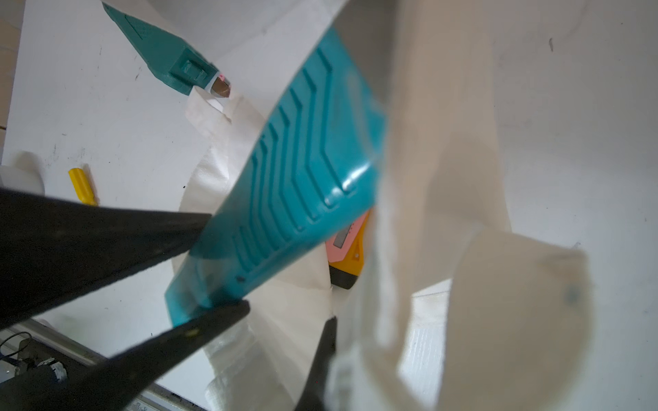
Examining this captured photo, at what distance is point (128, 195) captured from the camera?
1.208ft

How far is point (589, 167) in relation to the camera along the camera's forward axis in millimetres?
234

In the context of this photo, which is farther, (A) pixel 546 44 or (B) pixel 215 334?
(A) pixel 546 44

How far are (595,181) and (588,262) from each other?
76 mm

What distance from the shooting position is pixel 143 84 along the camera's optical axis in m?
0.368

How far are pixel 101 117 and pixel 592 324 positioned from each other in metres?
0.711

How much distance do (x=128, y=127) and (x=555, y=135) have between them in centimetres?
58.2

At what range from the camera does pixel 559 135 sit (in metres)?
0.241

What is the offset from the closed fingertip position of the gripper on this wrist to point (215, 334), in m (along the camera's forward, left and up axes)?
(0.001, 0.050, -0.001)

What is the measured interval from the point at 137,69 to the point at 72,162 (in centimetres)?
19.3

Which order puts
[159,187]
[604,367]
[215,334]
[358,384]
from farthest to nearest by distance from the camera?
[159,187] → [604,367] → [215,334] → [358,384]

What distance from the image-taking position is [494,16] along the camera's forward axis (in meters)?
0.259

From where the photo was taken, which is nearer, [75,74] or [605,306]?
[605,306]

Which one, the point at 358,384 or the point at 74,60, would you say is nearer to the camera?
the point at 358,384

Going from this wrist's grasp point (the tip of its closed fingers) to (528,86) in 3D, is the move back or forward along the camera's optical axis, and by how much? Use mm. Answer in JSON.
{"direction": "forward", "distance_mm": 154}

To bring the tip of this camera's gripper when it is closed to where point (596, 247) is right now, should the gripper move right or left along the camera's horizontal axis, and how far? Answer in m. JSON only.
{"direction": "right", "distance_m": 0.262}

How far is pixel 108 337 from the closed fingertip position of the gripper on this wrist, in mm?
493

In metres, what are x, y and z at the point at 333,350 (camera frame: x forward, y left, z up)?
(0.076, 0.000, -0.046)

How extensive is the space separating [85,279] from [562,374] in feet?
1.223

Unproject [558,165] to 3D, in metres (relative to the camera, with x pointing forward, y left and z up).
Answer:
(0.240, -0.234, 0.035)

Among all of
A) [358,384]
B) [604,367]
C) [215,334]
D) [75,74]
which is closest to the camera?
[358,384]

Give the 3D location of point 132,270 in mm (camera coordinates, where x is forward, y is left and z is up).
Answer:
(74, 65, -21)

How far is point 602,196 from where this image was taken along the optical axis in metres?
0.231

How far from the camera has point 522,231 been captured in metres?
0.245

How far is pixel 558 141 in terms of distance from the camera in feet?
0.789

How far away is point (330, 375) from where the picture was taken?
6.7 cm

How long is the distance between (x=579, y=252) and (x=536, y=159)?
0.097m
